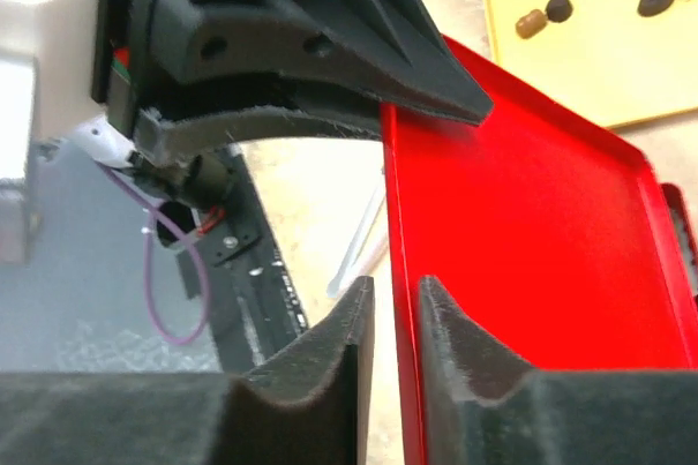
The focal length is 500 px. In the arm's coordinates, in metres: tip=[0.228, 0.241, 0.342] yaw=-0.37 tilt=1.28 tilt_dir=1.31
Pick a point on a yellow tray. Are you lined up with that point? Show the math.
Yellow tray: at (631, 68)
Spot straight below the gripper: (400, 285)
Error right in the image ~ 0.124 m
Error up in the image ~ 0.288 m
Image right, in the arm's axes = (cos(yaw), sin(yaw)) = (cos(-0.37), sin(-0.37)) = (0.932, -0.362)
Image up, in the arm's axes = (-sin(yaw), cos(yaw)) = (0.362, 0.932)
Move = error right * image right + error up * image up = 0.124 * (0.932, -0.362) + 0.288 * (0.362, 0.932) = (0.220, 0.224) m
New position = tip + move = (0.228, 0.241) + (0.220, 0.224) = (0.448, 0.465) m
Length of the move = sqrt(0.220**2 + 0.224**2) = 0.314 m
Lined up (within 0.02 m)? 0.314 >= 0.02, so no
